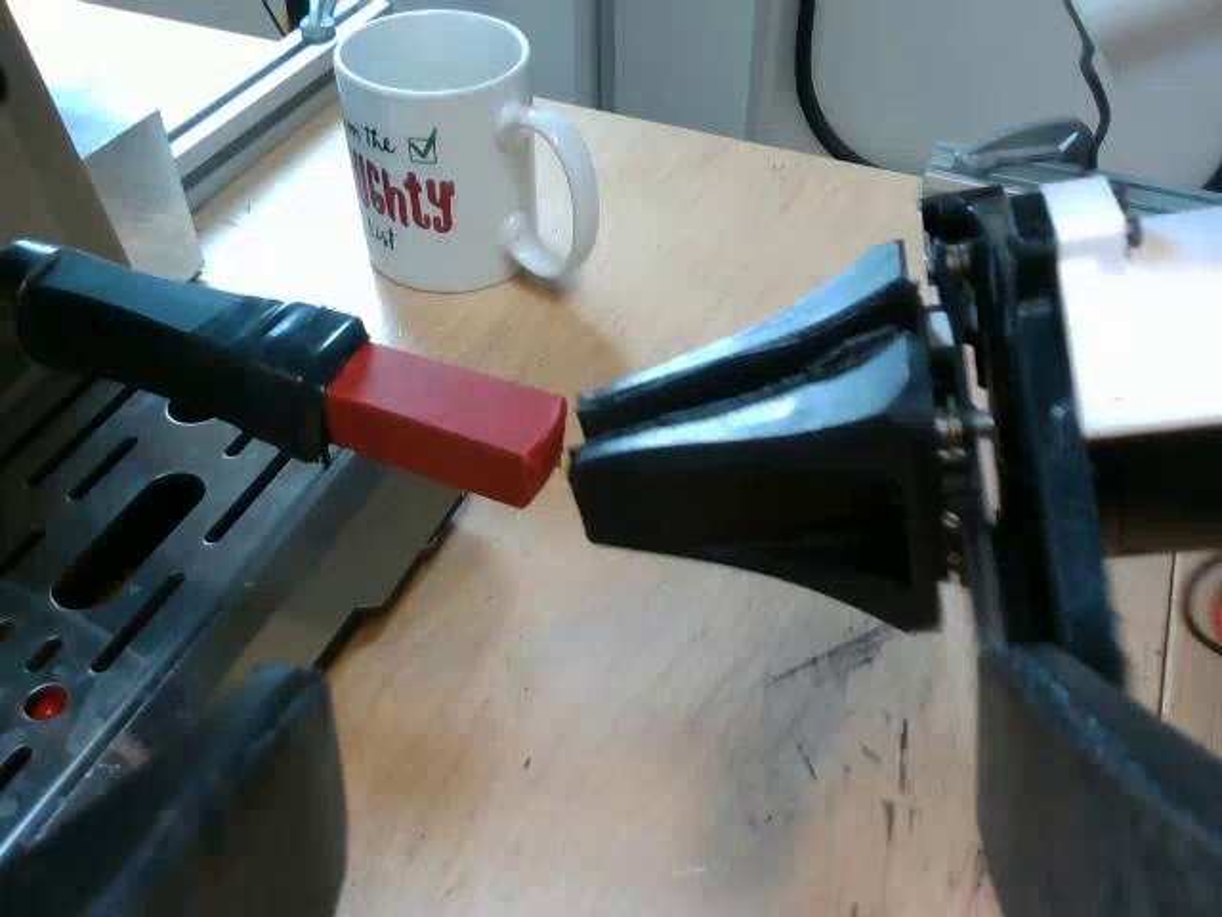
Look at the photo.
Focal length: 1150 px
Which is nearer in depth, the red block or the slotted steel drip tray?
The red block.
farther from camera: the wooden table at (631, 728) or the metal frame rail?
The metal frame rail.
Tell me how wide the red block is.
0.024 metres.
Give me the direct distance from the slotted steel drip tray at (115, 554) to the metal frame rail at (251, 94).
0.339 metres.
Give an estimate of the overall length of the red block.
0.049 metres.
